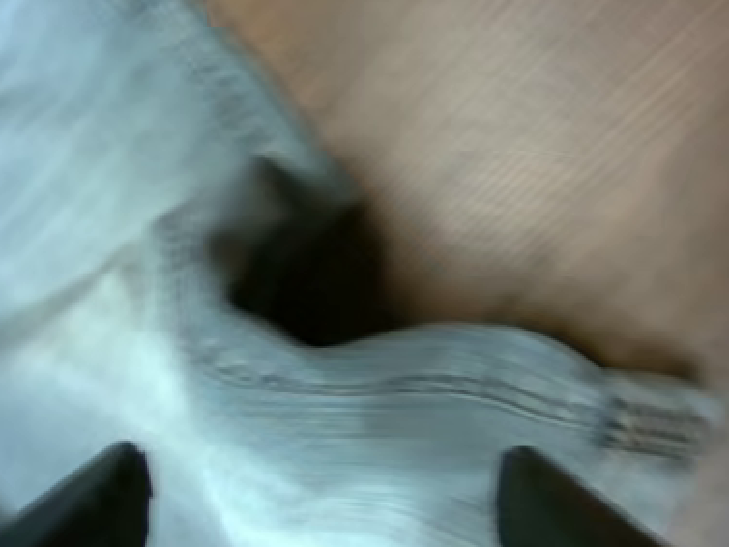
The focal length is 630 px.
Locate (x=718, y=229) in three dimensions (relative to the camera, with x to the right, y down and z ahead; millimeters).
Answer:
(98, -13, 181)

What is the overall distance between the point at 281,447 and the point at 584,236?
0.11 meters

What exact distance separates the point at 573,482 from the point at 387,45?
0.529ft

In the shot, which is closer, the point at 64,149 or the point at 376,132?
the point at 376,132

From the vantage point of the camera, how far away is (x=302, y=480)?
178 millimetres

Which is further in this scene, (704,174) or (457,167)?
(457,167)

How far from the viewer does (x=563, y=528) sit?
7.3 centimetres

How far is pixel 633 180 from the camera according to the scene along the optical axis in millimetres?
186

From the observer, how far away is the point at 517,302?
203mm

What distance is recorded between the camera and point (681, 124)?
180 mm

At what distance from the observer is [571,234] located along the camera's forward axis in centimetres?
19.4

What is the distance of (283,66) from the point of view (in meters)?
0.22

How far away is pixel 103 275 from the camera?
0.855ft

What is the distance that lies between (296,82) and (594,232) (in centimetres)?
11.1

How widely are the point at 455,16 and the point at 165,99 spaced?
115 mm

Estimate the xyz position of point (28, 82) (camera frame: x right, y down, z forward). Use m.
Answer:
(-0.148, -0.084, 0.262)

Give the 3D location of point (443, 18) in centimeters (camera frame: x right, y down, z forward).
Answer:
(2.5, -8.1, 19.8)

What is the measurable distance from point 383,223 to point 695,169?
3.67 inches

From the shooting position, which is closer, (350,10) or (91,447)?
(350,10)

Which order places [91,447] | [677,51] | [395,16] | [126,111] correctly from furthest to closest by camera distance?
1. [91,447]
2. [126,111]
3. [395,16]
4. [677,51]

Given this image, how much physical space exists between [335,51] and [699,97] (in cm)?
11.1

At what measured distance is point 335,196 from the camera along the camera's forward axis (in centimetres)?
21.9

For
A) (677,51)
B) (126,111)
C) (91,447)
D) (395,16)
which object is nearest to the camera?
(677,51)
